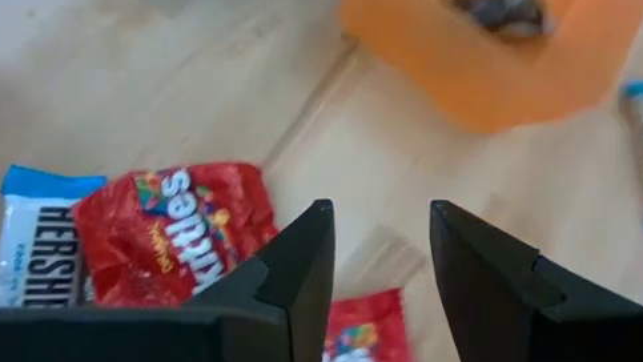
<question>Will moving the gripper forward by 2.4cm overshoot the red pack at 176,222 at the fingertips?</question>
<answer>no</answer>
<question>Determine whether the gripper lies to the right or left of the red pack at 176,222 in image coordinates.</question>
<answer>right</answer>
